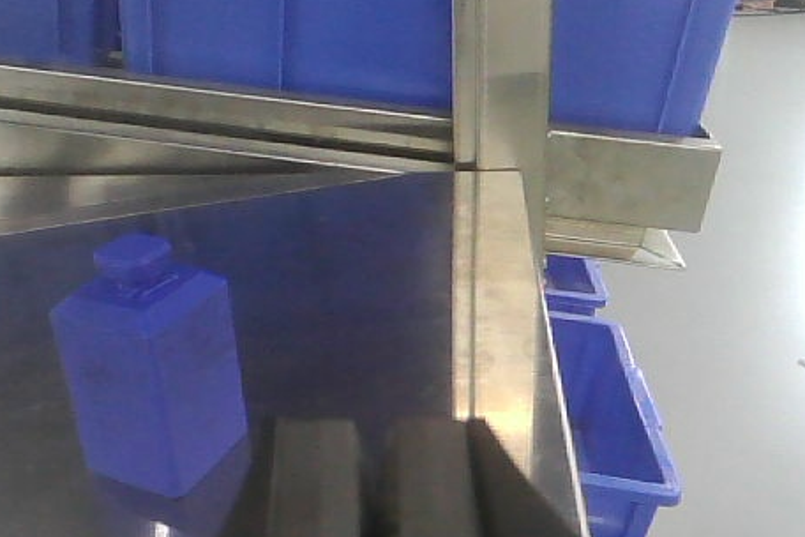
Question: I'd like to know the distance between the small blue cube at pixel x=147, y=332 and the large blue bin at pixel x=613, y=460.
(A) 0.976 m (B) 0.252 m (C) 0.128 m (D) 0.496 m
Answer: A

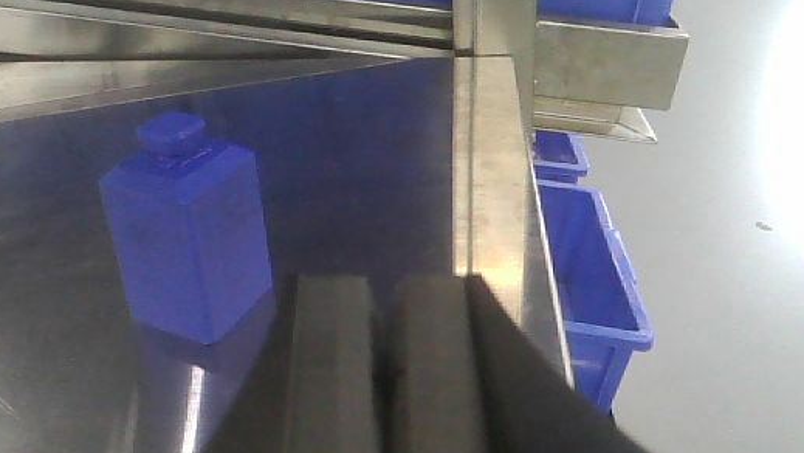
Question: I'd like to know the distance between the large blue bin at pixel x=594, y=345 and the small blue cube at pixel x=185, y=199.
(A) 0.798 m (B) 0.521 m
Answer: A

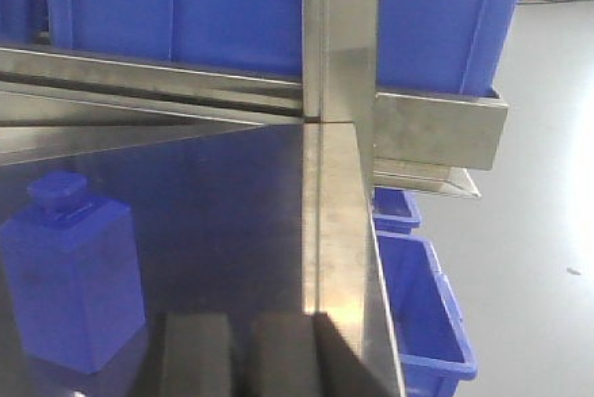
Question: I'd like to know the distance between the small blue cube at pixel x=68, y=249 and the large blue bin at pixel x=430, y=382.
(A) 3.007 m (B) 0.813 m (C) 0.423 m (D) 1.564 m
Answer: B

